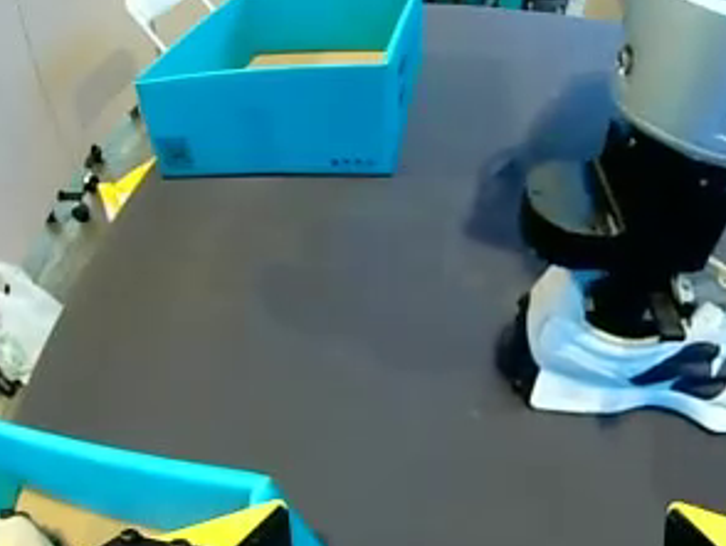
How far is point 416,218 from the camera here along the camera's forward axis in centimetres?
54.0

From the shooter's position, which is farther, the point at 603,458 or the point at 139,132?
the point at 139,132

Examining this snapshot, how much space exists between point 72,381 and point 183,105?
31.6 centimetres

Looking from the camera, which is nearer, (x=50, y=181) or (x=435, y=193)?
(x=435, y=193)

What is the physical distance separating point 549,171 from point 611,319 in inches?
4.61

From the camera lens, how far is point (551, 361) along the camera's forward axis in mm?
349

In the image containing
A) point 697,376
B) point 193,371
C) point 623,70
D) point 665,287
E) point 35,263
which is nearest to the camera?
point 623,70

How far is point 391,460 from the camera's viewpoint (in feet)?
1.19

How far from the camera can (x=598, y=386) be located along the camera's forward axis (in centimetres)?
34.9

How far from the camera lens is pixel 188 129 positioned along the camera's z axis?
22.79 inches

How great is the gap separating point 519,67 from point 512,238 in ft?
1.41

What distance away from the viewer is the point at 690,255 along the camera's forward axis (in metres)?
0.25

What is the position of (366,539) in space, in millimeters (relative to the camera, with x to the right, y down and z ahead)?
(-4, 179, 323)

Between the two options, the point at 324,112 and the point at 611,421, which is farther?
the point at 324,112

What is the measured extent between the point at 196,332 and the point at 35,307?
129.8cm

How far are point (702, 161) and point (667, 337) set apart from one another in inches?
4.11

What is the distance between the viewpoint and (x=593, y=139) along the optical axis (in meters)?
0.63

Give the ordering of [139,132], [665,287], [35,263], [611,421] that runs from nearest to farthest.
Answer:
1. [665,287]
2. [611,421]
3. [35,263]
4. [139,132]

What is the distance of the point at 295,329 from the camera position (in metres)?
0.45

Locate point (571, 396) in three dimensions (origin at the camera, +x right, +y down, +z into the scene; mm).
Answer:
(154, 92, 360)

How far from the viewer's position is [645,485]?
0.32 metres

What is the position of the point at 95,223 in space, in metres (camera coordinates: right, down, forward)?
(-1.113, -0.215, 1.941)

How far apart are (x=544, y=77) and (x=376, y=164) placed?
0.38m
